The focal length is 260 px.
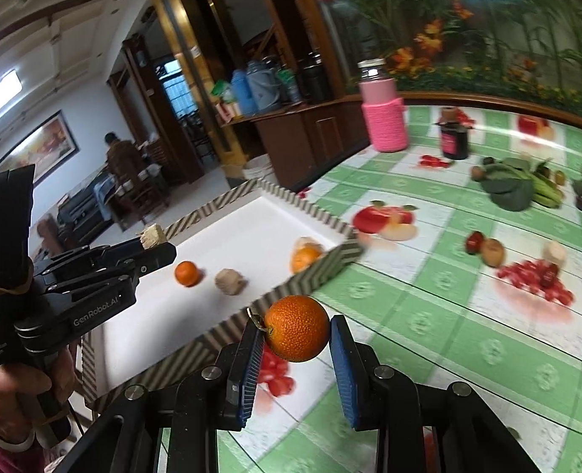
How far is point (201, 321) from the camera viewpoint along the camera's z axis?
0.25 m

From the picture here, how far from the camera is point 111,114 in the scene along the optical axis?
3.63 meters

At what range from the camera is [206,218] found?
0.39m

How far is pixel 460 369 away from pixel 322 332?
12.8 centimetres

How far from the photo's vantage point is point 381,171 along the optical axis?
0.42 metres

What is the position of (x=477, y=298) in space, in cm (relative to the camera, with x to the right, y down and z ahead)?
(16.5, 5.1, 18.3)

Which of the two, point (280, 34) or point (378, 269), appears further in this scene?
point (280, 34)

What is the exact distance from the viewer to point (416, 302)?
8.06 inches

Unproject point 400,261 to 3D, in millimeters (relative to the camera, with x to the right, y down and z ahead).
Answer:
(112, 24, 249)

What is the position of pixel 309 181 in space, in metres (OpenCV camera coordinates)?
(0.032, -0.097, 0.448)

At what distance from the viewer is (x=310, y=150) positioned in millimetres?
1512

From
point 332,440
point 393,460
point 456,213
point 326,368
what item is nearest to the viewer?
point 393,460

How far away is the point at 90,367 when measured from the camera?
0.650 ft

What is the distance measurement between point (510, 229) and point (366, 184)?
230 millimetres

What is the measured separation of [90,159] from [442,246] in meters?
5.28

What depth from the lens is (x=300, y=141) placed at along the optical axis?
4.959 ft

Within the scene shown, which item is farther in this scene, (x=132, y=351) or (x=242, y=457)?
(x=132, y=351)

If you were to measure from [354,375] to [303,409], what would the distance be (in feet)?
0.39

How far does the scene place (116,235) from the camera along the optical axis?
3075 millimetres

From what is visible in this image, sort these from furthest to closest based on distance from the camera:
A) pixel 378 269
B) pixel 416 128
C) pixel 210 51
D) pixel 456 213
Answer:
pixel 210 51
pixel 416 128
pixel 456 213
pixel 378 269

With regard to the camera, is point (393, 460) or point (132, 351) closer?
point (393, 460)

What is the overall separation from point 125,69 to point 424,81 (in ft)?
14.48

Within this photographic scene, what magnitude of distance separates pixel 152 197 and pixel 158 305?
129.57 inches
